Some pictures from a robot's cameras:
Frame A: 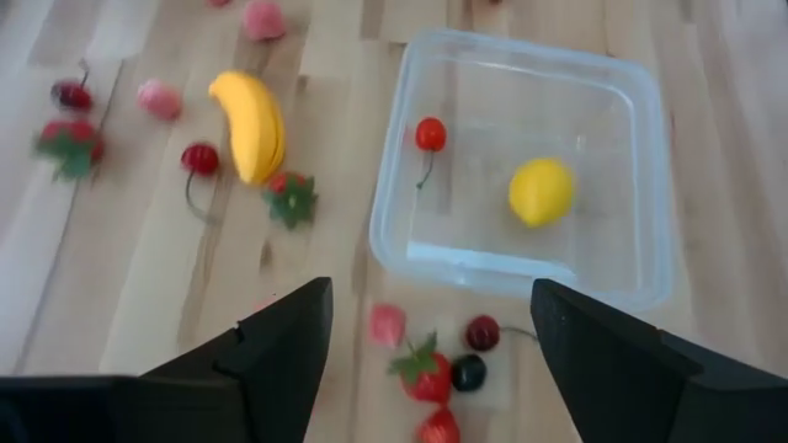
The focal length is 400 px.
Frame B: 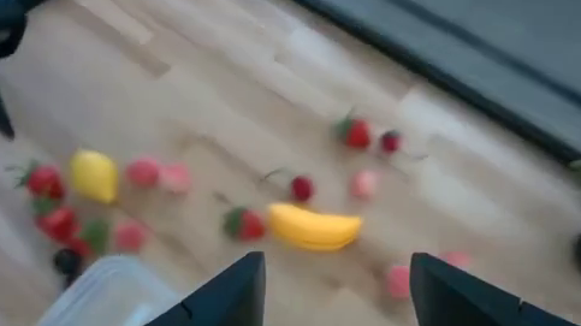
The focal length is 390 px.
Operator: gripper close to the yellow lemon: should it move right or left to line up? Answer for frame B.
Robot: Left.
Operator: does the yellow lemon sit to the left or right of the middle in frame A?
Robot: Right.
